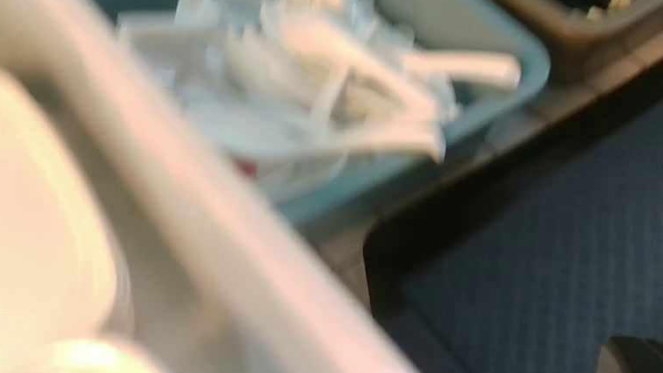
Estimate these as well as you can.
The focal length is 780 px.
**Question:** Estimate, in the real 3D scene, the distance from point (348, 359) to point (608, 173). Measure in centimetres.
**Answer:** 28.8cm

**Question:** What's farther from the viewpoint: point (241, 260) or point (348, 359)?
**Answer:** point (241, 260)

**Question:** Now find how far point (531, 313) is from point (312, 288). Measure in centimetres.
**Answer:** 18.7cm

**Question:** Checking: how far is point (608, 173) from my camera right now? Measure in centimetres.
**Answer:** 51.5cm

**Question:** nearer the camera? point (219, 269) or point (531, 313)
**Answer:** point (219, 269)

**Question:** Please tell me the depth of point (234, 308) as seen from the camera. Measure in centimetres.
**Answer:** 40.3cm

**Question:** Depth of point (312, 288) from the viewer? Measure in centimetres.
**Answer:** 32.1cm

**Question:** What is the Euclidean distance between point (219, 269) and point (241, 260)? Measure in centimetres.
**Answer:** 4.9cm

